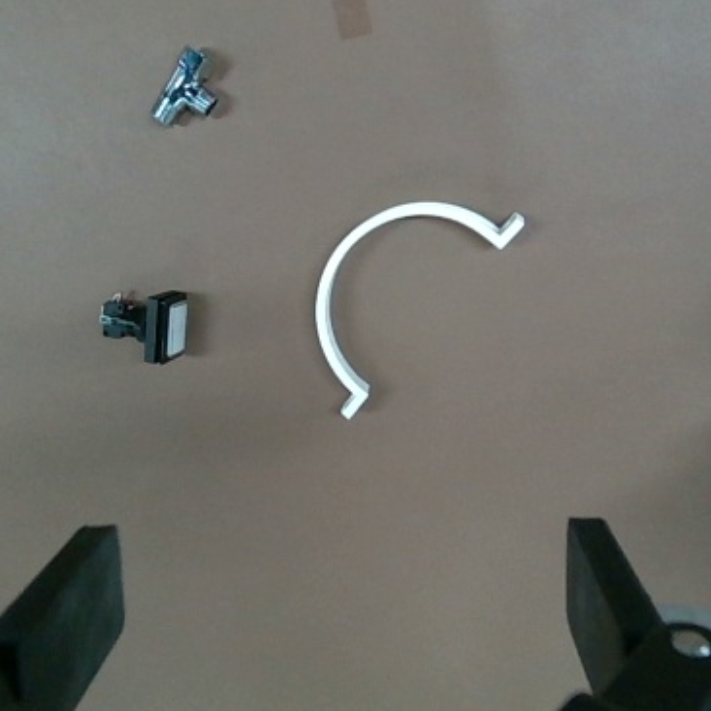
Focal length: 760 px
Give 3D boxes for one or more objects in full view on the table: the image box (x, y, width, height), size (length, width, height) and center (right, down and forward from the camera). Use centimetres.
1. white curved plastic tube: [316, 203, 210, 216]; [19.8, 9.2, 2.0]; [2.6, -5.5, 56.1] cm

